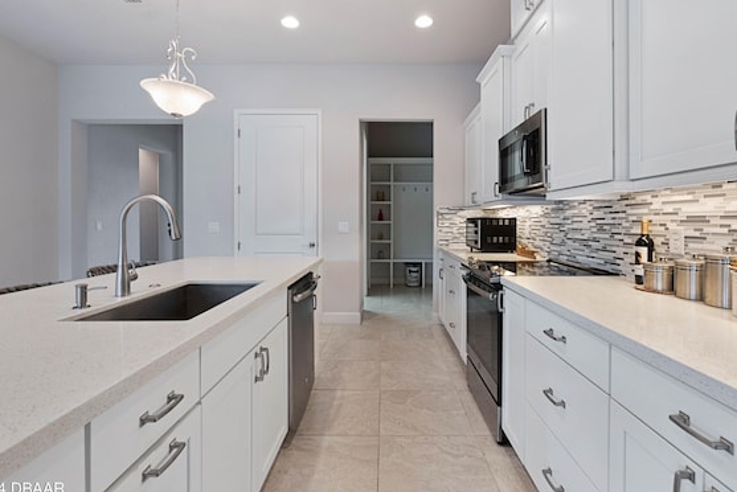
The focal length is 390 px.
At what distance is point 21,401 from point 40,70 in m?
5.17

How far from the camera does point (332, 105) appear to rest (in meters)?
4.41

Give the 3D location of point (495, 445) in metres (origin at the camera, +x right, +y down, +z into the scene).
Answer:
(0.65, 1.01, 2.03)

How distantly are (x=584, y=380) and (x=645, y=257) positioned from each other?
785 mm

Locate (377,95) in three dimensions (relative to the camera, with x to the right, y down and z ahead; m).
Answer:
(0.11, -1.69, 4.38)

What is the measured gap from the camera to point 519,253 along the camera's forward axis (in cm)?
336

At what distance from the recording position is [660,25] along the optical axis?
3.80 ft

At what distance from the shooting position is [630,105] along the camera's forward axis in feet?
4.32

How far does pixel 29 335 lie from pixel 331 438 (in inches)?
59.6

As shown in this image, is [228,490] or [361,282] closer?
[228,490]

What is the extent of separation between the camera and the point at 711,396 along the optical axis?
69cm

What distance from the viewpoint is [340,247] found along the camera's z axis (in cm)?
451

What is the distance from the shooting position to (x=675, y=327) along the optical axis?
99cm

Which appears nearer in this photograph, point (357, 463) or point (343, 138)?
point (357, 463)

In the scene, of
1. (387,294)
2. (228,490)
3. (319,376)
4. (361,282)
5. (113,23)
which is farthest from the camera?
(387,294)

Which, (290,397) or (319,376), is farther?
(319,376)

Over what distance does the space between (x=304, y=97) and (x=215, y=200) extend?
1.55 meters

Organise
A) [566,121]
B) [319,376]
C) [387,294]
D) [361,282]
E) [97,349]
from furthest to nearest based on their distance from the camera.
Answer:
[387,294] → [361,282] → [319,376] → [566,121] → [97,349]

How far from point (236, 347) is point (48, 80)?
4.86 meters

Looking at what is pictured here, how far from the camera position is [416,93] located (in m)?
4.37

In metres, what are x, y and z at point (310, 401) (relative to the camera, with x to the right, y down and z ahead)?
(-0.36, 0.98, 2.55)

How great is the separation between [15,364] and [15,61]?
15.6 ft

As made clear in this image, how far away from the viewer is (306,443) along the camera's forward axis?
2.08 metres
